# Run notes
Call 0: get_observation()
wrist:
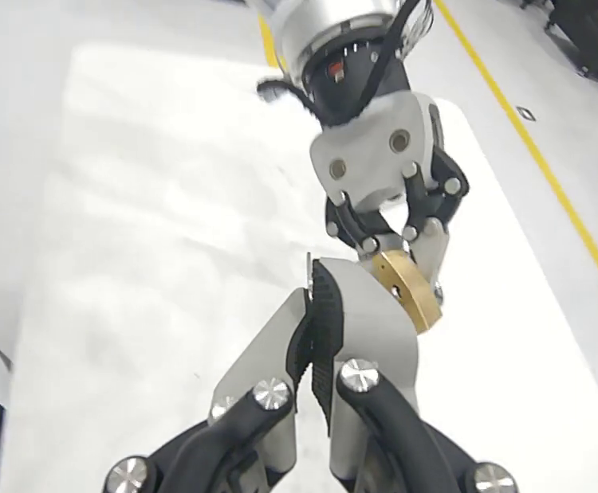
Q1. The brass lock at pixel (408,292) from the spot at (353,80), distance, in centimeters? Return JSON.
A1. {"result_cm": 12.1}

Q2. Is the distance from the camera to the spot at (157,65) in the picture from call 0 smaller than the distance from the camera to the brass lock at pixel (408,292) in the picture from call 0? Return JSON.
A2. {"result": false}

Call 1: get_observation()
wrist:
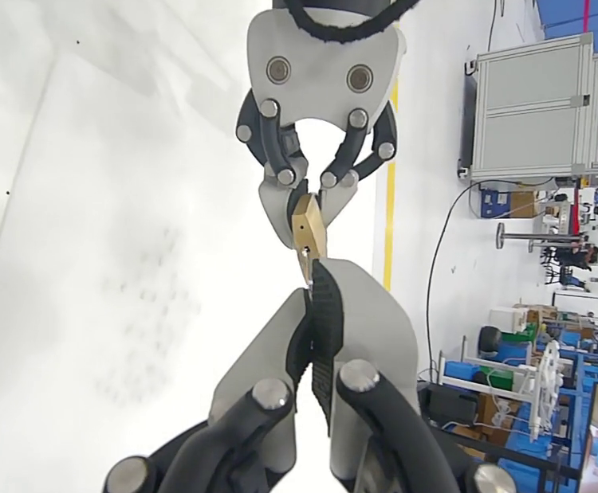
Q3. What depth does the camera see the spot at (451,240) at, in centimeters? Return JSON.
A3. {"result_cm": 311.7}

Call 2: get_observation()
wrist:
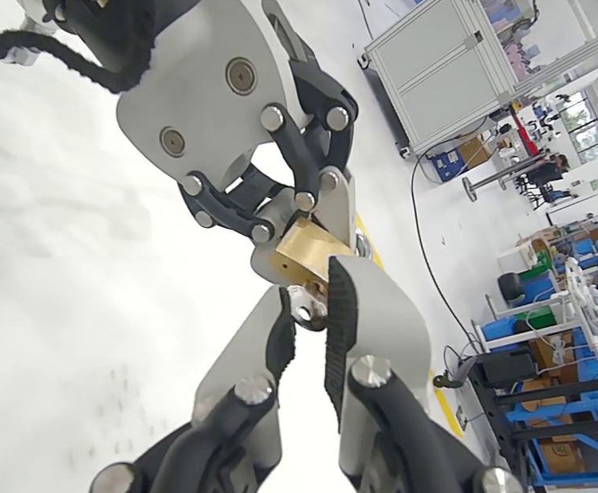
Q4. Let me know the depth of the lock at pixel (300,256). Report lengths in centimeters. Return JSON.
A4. {"result_cm": 15.0}

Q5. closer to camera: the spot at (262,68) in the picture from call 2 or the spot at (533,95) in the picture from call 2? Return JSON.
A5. {"result": "spot at (262,68) in the picture from call 2"}

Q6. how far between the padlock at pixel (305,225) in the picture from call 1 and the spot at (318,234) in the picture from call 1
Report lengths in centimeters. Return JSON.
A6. {"result_cm": 1.2}

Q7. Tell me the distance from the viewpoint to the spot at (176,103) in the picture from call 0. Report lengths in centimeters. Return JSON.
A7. {"result_cm": 50.7}

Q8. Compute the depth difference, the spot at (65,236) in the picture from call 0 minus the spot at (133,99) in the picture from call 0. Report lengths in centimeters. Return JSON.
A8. {"result_cm": -13.2}

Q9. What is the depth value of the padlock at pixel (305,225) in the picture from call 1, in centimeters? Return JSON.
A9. {"result_cm": 19.8}

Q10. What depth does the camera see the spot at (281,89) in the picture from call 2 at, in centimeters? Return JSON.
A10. {"result_cm": 13.5}

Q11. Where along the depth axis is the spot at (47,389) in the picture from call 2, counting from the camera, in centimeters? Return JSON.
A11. {"result_cm": 24.4}

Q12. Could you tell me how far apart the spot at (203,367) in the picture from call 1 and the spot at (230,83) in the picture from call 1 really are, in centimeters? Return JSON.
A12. {"result_cm": 26.7}

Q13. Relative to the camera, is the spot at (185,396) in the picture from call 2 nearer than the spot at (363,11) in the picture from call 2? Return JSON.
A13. {"result": true}

